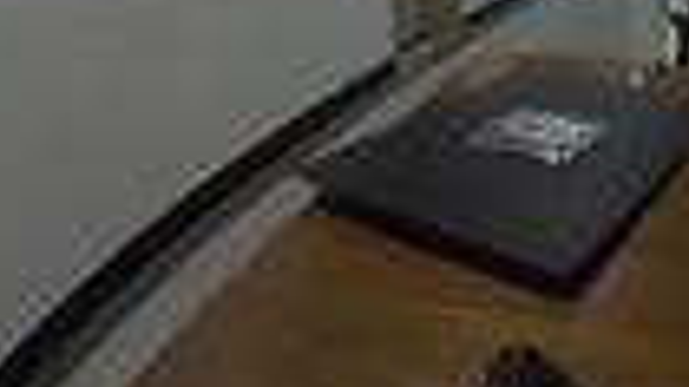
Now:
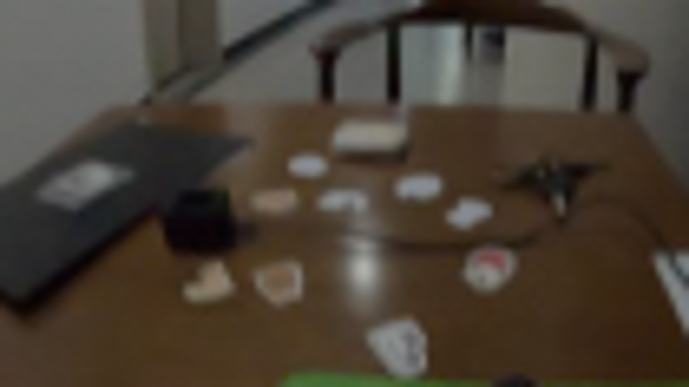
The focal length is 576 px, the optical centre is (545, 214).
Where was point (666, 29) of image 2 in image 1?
out of view
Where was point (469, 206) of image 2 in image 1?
out of view
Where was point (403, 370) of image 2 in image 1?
out of view
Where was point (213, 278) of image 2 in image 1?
out of view
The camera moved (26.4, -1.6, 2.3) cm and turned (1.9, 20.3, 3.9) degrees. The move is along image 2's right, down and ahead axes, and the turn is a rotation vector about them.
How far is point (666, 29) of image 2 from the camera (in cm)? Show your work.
In image 1: out of view, so can't triangulate
Estimated depth ≈ 139.8 cm
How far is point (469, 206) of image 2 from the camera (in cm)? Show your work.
In image 1: out of view, so can't triangulate
Estimated depth ≈ 45.5 cm
